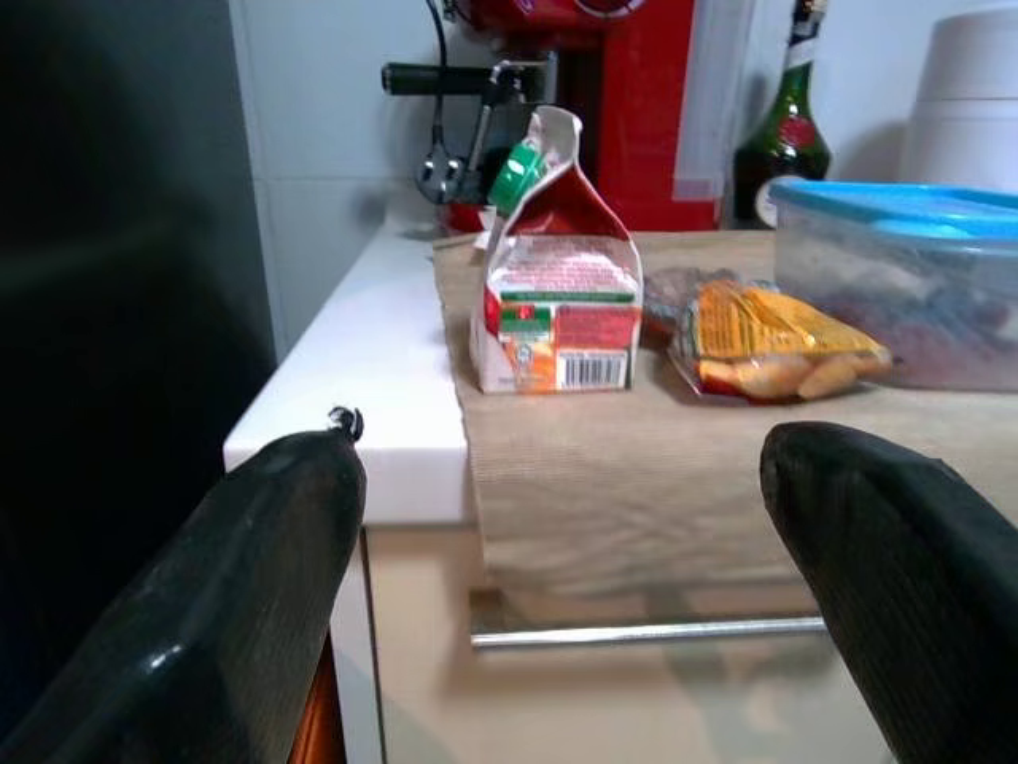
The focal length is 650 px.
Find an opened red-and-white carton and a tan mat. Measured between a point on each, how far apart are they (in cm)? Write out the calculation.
Opened red-and-white carton: pixel (555, 288), depth ≈ 26.6 cm
Tan mat: pixel (637, 462), depth ≈ 24.8 cm
Difference across the image ≈ 7.5 cm
Depth difference = 26.6 − 24.8 = 1.8 cm
Total distance = √(difference across the image² + depth difference²) = √(7.5² + 1.8²) = 7.7 cm
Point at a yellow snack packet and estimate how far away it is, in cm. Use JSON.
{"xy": [765, 333], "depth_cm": 27.8}
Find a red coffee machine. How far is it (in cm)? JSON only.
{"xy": [619, 94], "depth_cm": 52.8}
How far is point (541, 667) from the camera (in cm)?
31.4
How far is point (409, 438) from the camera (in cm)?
24.7
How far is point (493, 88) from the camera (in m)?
0.552
